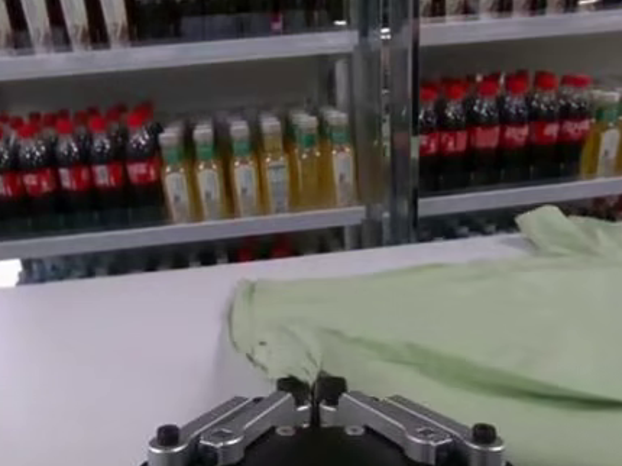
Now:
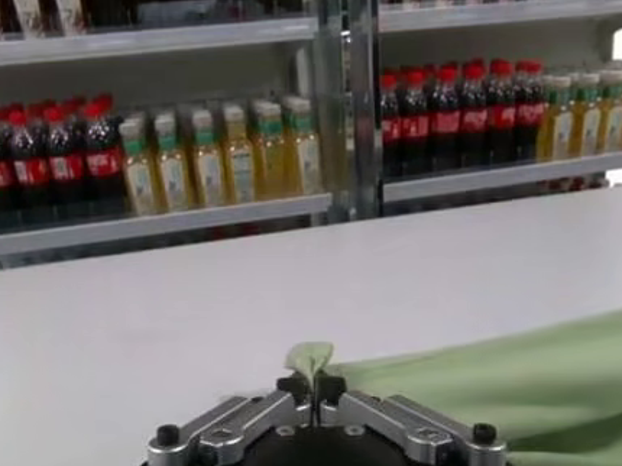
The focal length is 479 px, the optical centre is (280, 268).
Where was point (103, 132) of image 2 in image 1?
[143, 141]
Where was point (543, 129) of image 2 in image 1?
[588, 145]
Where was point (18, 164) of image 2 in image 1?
[62, 171]
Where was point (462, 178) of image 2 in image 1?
[500, 194]
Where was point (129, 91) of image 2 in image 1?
[170, 99]
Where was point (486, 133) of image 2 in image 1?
[527, 149]
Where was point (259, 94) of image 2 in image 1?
[297, 104]
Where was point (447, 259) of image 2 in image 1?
[478, 289]
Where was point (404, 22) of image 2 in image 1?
[446, 35]
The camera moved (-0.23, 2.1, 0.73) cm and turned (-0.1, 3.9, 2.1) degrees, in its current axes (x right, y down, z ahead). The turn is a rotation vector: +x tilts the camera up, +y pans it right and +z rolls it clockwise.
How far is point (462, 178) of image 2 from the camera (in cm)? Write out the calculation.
Same point in image 1: (500, 194)
Lens distortion: small
Corrected for the turn = (500, 194) rotated by (0.1, -3.9, -2.1) degrees = (459, 188)
Shift in y = 188 - 178 = 10 px
Pixels from centre = 188 - 268 = -80 px
Depth = (focal length * move down - pixels from centre * move ahead) / shift = (479 * 2.1 - (-80) * 0.73) / 10 = (1005.9 - (-58.4)) / 10 = 1064.3 / 10 = 106.4 cm
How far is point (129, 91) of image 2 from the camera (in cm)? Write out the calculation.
Same point in image 1: (170, 99)
Lens distortion: small
Corrected for the turn = (170, 99) rotated by (0.1, -3.9, -2.1) degrees = (129, 100)
Shift in y = 100 - 91 = 9 px, too small to triangulate
Depth by eye ≈ 123.8 cm
